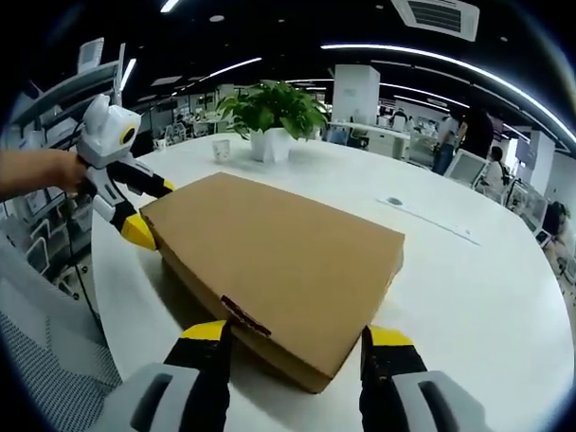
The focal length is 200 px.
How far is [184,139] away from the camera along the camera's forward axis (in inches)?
199.88

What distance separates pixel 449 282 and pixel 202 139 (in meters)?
1.666

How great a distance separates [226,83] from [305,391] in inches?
284.36

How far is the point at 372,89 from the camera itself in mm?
4383

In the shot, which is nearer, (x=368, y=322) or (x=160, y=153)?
(x=368, y=322)

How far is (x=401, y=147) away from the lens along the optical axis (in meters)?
2.777

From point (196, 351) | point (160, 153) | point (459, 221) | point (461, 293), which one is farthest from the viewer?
point (160, 153)

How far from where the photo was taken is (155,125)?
493.2cm

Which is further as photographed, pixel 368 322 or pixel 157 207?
pixel 157 207

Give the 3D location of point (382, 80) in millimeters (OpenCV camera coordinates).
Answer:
(2848, -4335, 4678)

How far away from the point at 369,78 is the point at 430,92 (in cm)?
204.7

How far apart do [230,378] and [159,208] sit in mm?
200

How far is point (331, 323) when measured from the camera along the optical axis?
0.302 ft

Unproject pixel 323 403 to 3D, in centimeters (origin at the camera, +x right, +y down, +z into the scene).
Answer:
(2.9, 15.8, 11.2)

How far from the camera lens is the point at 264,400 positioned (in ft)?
0.378

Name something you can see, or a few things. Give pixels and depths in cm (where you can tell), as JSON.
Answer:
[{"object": "worktop", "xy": [476, 301]}, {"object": "shoe box", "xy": [277, 254], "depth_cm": 14.2}]

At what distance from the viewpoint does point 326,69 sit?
15.306 ft

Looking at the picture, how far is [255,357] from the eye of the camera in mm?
153
